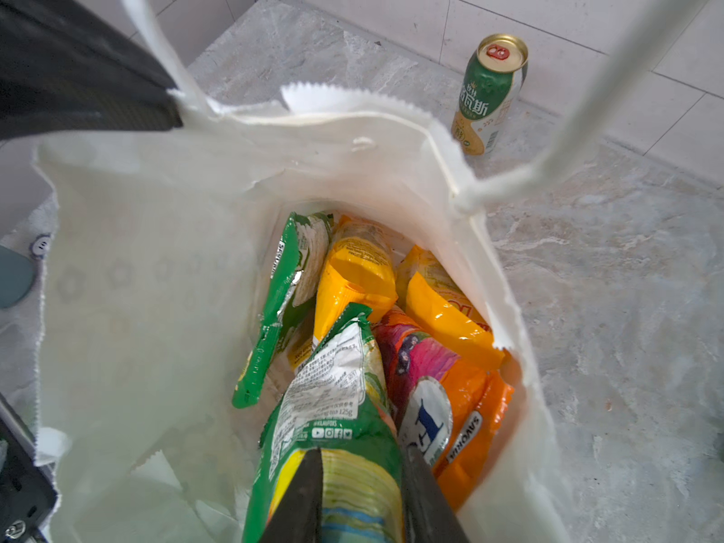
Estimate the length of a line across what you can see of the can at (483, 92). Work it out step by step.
Actual span ≈ 6.0 cm
Opposite edges: (462, 83), (511, 104)
Apparent span = sqrt((511 - 462)^2 + (104 - 83)^2) = 53 px
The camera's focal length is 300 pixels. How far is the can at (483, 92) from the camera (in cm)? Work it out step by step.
Depth = focal length * actual span / apparent span = 300 * 6.0 / 53 = 34.0 cm
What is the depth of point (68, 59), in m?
0.080
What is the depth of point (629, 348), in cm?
33.8
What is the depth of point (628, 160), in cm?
41.2
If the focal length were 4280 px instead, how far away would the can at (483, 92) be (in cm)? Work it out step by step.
Depth = focal length * actual span / apparent span = 4280 * 6.0 / 53 = 484.5 cm
